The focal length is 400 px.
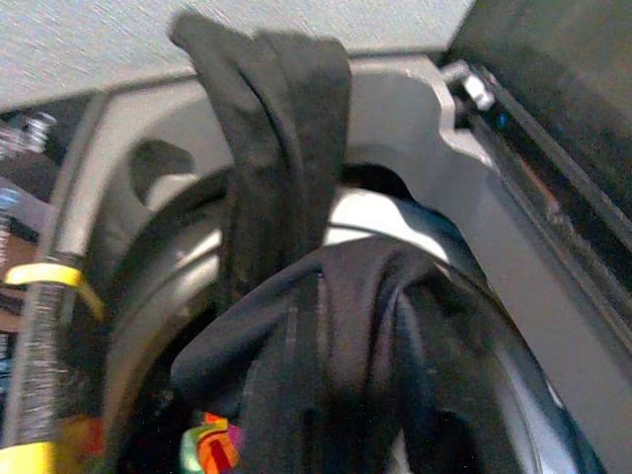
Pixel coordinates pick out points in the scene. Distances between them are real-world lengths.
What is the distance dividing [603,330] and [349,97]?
0.726 ft

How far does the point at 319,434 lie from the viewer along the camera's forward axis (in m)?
0.066

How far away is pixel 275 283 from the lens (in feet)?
0.348

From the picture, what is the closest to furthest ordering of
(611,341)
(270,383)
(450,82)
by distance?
(270,383), (611,341), (450,82)

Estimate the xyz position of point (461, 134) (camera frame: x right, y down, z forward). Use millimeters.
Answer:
(109, -73, 299)

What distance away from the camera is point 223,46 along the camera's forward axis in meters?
0.273

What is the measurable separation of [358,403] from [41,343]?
5.99 inches

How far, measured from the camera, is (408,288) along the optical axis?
0.087 meters

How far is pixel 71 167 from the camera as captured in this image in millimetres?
227

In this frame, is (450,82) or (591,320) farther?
(450,82)

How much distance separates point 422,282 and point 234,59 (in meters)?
0.237

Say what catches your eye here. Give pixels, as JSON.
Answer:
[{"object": "drum", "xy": [495, 365]}]

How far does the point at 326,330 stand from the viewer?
7.7 cm

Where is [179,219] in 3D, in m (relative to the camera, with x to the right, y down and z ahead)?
(-0.103, -0.010, 0.302)

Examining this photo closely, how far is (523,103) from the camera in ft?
0.887

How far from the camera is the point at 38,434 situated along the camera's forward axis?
149 mm

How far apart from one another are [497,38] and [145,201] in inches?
10.69

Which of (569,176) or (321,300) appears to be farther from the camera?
(569,176)
